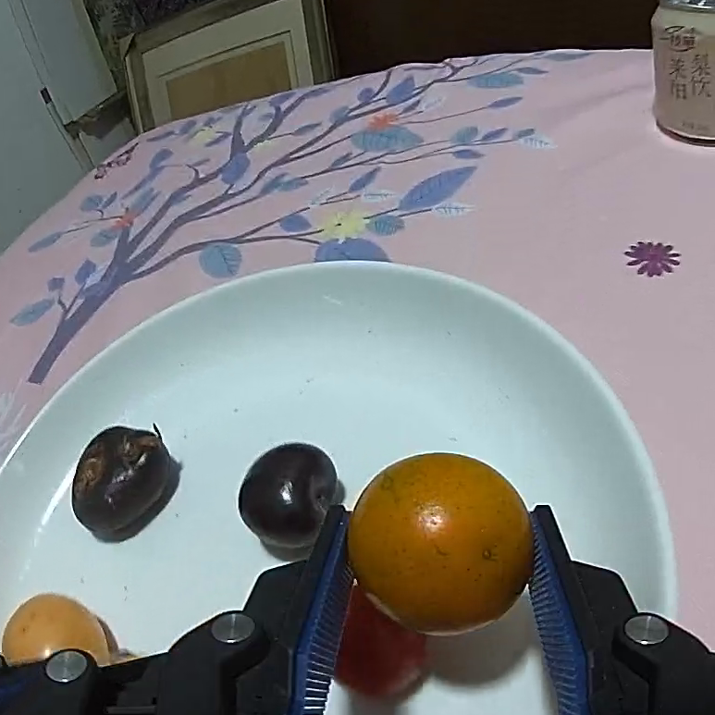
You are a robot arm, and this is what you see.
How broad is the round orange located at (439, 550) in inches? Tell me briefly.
Probably around 1.4 inches.
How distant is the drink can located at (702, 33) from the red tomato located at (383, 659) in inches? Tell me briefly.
13.3 inches
